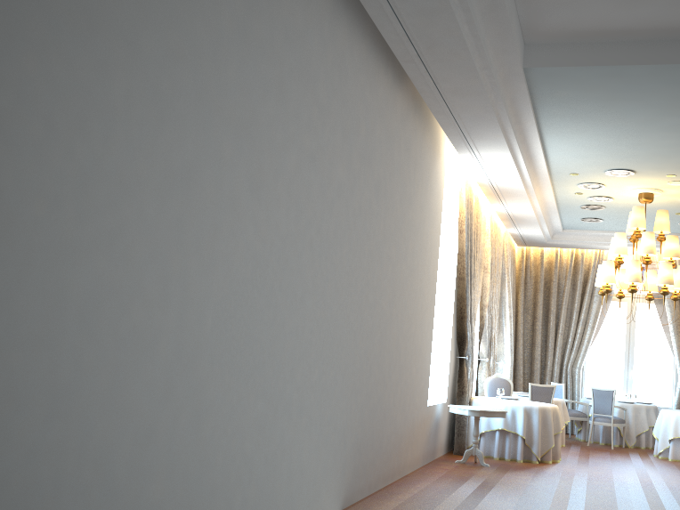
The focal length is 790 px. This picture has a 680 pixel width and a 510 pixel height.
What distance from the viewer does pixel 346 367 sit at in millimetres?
6879

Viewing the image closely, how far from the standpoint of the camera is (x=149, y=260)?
3.84m

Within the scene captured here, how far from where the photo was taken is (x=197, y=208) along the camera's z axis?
4.25 metres

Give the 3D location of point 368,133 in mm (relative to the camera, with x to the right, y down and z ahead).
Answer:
(264, -1107, 7183)

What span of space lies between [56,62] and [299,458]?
366 centimetres

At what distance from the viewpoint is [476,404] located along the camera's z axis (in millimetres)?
11815

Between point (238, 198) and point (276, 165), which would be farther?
point (276, 165)

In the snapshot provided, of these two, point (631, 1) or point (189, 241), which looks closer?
point (189, 241)

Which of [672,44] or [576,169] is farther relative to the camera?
[576,169]

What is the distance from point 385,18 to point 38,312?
4151mm

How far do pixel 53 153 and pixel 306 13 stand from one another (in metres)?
2.93

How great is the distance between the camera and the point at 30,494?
3106 millimetres

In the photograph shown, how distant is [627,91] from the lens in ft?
26.8

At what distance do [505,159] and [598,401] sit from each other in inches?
256

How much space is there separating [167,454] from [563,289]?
47.7 feet

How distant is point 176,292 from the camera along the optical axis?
4.09 metres

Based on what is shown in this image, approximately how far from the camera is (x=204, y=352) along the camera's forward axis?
4403 mm

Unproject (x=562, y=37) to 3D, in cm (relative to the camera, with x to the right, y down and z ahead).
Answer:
(214, -209, 758)

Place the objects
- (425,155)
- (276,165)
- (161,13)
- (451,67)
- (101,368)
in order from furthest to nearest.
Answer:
(425,155) → (451,67) → (276,165) → (161,13) → (101,368)

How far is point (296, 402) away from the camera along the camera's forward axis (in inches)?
228

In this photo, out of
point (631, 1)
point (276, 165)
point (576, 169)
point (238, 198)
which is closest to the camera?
point (238, 198)

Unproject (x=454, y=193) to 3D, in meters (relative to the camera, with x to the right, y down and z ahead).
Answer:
(1.73, -0.93, 11.93)

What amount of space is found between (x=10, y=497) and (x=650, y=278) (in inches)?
458
